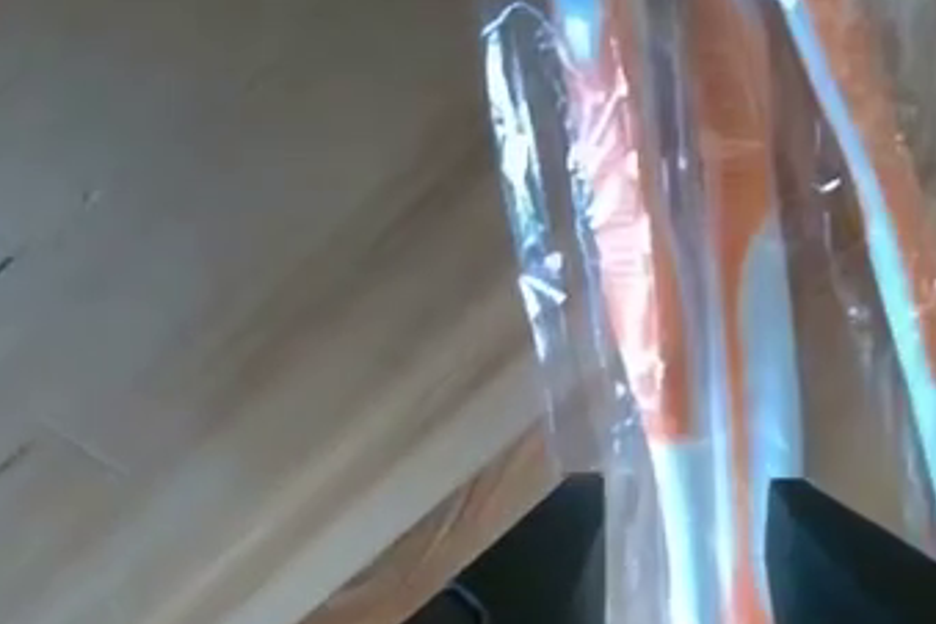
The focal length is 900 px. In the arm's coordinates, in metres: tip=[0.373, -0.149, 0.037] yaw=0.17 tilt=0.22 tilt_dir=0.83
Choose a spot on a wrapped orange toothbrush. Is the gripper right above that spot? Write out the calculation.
Wrapped orange toothbrush: pixel (661, 332)
Spot straight below the gripper: (657, 483)
Gap right in the image: about 0.000 m
Gap up in the image: about 0.020 m
Image right, in the arm's axes = (cos(yaw), sin(yaw)) = (cos(0.17), sin(0.17)) = (0.986, 0.169)
Image up, in the arm's axes = (-sin(yaw), cos(yaw)) = (-0.169, 0.986)
Move = gap right * image right + gap up * image up = 0.000 * (0.986, 0.169) + 0.020 * (-0.169, 0.986) = (-0.003, 0.020) m
Target = tip + move = (0.373, -0.149) + (-0.003, 0.020) = (0.370, -0.129) m
Length of the move = sqrt((-0.003)^2 + 0.020^2) = 0.02022 m
Lined up (within 0.02 m)? 0.02022 >= 0.02, so no
